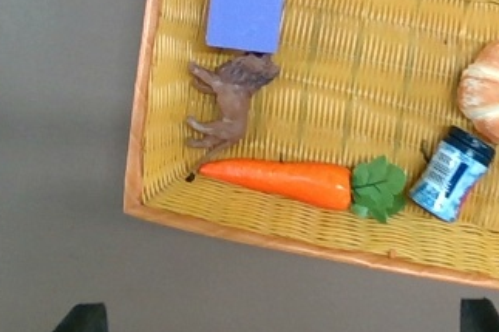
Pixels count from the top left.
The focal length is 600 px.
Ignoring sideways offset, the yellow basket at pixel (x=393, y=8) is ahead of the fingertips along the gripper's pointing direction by 0.409 meters.
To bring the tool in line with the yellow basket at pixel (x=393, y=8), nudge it right.
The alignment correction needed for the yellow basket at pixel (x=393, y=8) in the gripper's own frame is 0.077 meters to the right and 0.091 meters up.
